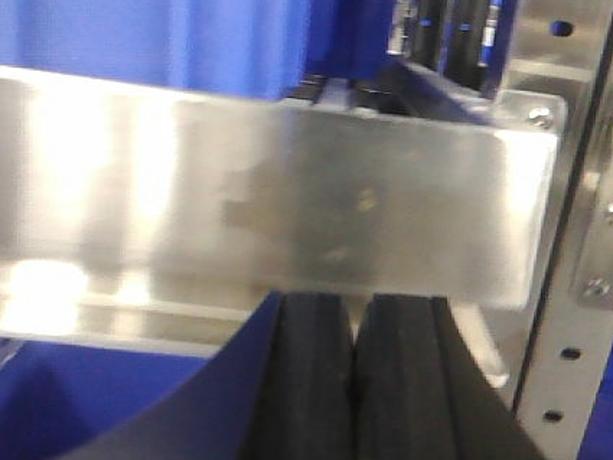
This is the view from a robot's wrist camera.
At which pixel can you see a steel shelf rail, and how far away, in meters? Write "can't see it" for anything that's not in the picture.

(215, 193), 0.26 meters

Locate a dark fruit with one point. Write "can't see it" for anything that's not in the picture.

can't see it

